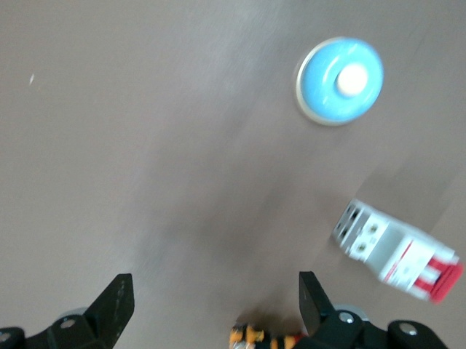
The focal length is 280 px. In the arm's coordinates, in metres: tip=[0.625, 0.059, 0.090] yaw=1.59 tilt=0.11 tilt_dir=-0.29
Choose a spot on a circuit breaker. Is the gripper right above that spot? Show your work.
Circuit breaker: pixel (396, 251)
Going straight down, the gripper lands at: (225, 218)
Error right in the image ≈ 0.125 m
Error up in the image ≈ -0.003 m
Image right, in the arm's axes = (cos(yaw), sin(yaw)) = (cos(1.59), sin(1.59)) = (-0.019, 1.000)
Image up, in the arm's axes = (-sin(yaw), cos(yaw)) = (-1.000, -0.019)
Move = error right * image right + error up * image up = 0.125 * (-0.019, 1.000) + (-0.003) * (-1.000, -0.019) = (0.001, 0.125) m
Goal = tip + move = (0.625, 0.059) + (0.001, 0.125) = (0.626, 0.184) m
Distance to move = sqrt(0.001^2 + 0.125^2) = 0.125 m
Lined up (within 0.02 m)? 0.125 >= 0.02, so no
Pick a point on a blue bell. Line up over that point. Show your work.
Blue bell: pixel (339, 79)
Going straight down, the gripper lands at: (225, 218)
Error right in the image ≈ 0.083 m
Error up in the image ≈ 0.116 m
Image right, in the arm's axes = (cos(yaw), sin(yaw)) = (cos(1.59), sin(1.59)) = (-0.019, 1.000)
Image up, in the arm's axes = (-sin(yaw), cos(yaw)) = (-1.000, -0.019)
Move = error right * image right + error up * image up = 0.083 * (-0.019, 1.000) + 0.116 * (-1.000, -0.019) = (-0.118, 0.081) m
Goal = tip + move = (0.625, 0.059) + (-0.118, 0.081) = (0.507, 0.140) m
Distance to move = sqrt((-0.118)^2 + 0.081^2) = 0.143 m
Lined up to begin with (within 0.02 m)? 0.143 >= 0.02, so no
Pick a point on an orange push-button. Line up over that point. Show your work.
Orange push-button: pixel (262, 337)
Going straight down, the gripper lands at: (225, 218)
Error right in the image ≈ 0.035 m
Error up in the image ≈ -0.116 m
Image right, in the arm's axes = (cos(yaw), sin(yaw)) = (cos(1.59), sin(1.59)) = (-0.019, 1.000)
Image up, in the arm's axes = (-sin(yaw), cos(yaw)) = (-1.000, -0.019)
Move = error right * image right + error up * image up = 0.035 * (-0.019, 1.000) + (-0.116) * (-1.000, -0.019) = (0.115, 0.037) m
Goal = tip + move = (0.625, 0.059) + (0.115, 0.037) = (0.740, 0.096) m
Distance to move = sqrt(0.115^2 + 0.037^2) = 0.121 m
Lined up to begin with (within 0.02 m)? 0.121 >= 0.02, so no
